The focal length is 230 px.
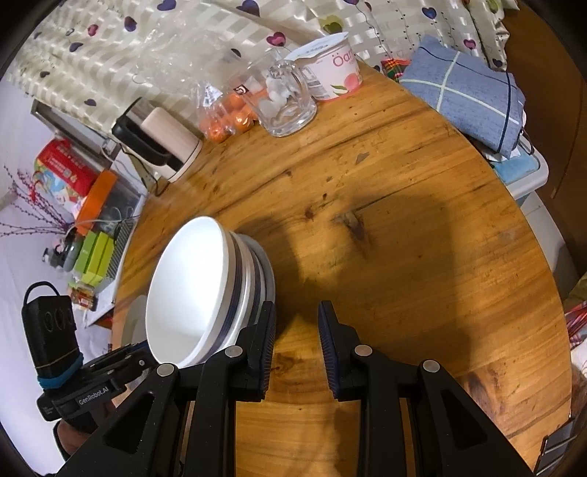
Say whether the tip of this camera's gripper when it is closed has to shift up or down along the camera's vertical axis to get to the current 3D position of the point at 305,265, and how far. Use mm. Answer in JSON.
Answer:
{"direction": "up", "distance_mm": 23}

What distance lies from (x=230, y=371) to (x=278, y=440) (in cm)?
12.4

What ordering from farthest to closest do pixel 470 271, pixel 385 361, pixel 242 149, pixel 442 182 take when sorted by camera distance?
pixel 242 149, pixel 442 182, pixel 470 271, pixel 385 361

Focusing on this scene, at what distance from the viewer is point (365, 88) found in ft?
0.838

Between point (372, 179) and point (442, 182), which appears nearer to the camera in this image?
point (442, 182)

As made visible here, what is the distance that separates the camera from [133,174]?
0.714 m

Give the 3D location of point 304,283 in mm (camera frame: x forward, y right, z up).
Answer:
(181, 9, -28)

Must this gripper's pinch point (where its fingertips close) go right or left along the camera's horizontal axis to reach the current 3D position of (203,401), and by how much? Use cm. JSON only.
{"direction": "left", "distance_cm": 2.7}

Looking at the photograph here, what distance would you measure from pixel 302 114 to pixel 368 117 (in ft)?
0.308

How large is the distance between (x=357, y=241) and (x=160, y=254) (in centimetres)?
36.8

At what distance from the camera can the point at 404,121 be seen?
7.61 inches

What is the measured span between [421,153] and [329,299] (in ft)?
0.501

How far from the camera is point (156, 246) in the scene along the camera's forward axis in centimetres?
40.6

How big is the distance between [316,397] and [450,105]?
59.6 centimetres

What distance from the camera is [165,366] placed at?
0.212ft

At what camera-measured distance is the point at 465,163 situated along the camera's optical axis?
13.9 centimetres

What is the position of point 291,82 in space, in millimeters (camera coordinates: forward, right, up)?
(232, -2, 215)

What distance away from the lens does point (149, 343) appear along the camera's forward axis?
13.9cm

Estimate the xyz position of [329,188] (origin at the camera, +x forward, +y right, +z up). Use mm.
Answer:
(211, 35, 59)

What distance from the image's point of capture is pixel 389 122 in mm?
204

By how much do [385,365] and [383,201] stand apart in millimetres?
138

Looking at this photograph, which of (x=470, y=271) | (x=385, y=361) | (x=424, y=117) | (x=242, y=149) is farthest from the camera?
(x=242, y=149)

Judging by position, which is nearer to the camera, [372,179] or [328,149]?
[372,179]

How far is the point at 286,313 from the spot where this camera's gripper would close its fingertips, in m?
0.052

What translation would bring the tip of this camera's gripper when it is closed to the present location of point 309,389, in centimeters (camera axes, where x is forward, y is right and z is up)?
(1.0, 1.1, -6.4)

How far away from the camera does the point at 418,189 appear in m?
0.158

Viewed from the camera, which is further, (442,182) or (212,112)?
(212,112)
